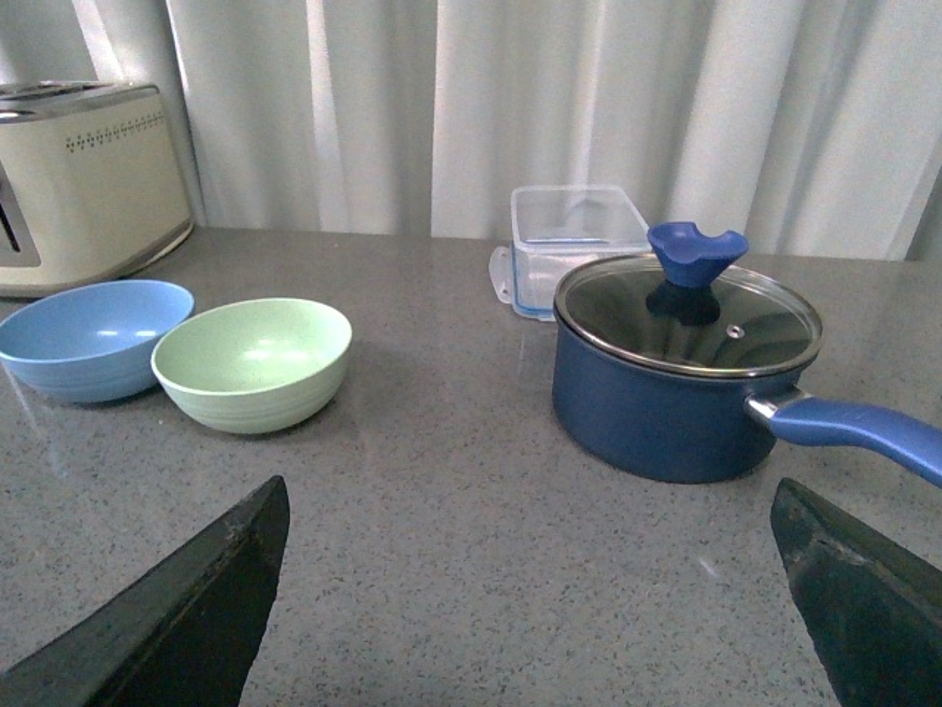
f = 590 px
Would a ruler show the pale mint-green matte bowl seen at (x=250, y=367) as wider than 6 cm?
Yes
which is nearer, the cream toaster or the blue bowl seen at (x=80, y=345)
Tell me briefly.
It looks like the blue bowl is nearer.
